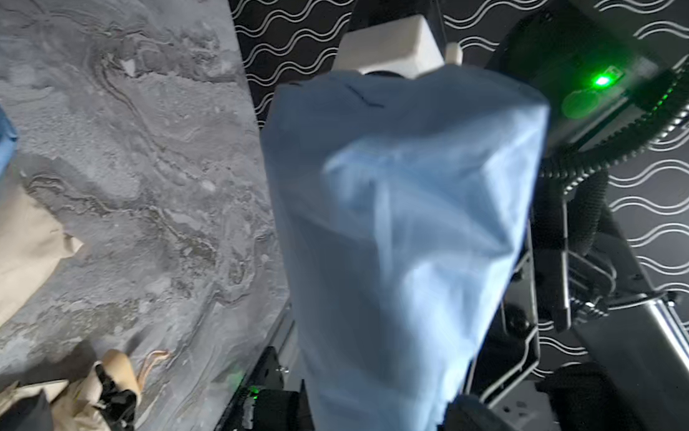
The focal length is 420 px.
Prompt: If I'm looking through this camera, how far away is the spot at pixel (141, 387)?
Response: About 371 mm

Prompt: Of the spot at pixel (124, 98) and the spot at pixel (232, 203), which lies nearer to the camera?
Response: The spot at pixel (124, 98)

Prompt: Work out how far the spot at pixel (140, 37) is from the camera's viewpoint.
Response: About 420 mm

